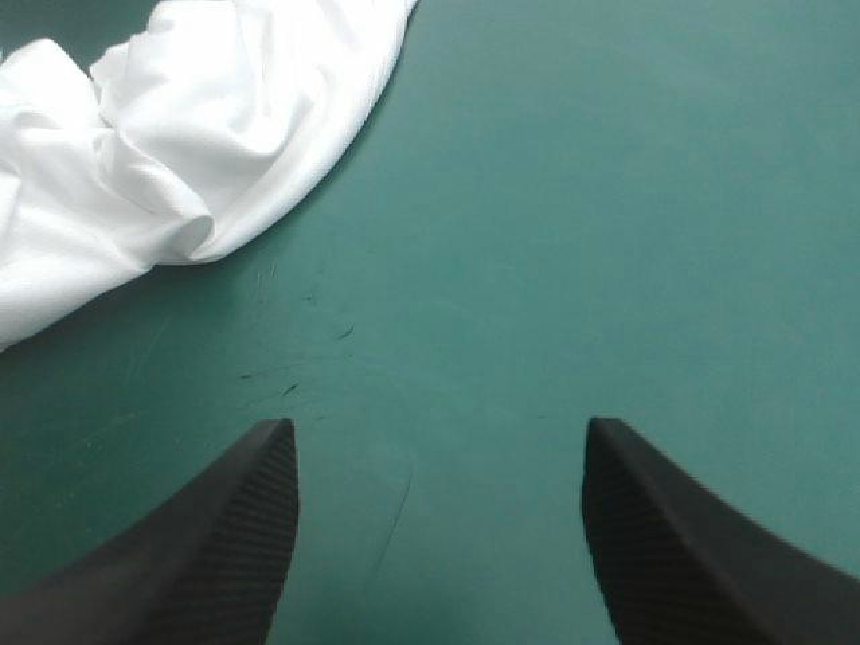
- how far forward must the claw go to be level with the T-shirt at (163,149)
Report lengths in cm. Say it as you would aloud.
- Sixteen centimetres.
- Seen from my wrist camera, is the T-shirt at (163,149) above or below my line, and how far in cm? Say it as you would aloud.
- Three centimetres up.
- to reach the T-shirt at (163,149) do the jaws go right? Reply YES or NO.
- NO.
